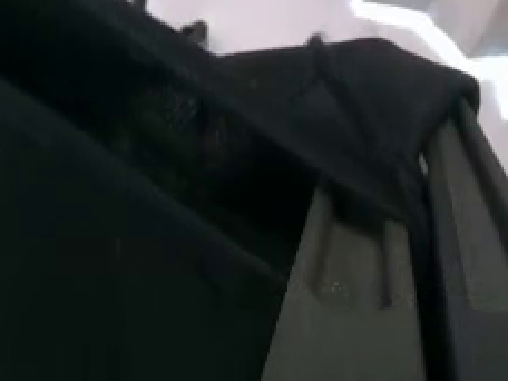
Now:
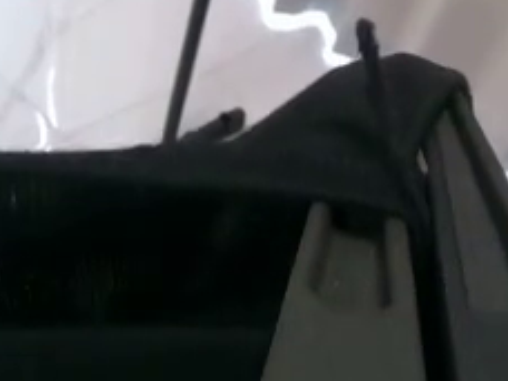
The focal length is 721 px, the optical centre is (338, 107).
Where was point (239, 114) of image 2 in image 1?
[201, 26]
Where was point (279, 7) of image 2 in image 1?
out of view
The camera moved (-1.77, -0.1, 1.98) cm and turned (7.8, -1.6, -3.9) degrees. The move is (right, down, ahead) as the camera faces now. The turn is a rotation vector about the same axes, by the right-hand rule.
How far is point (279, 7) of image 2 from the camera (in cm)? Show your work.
Match in image 1: out of view, so can't triangulate
Depth ≈ 168.0 cm
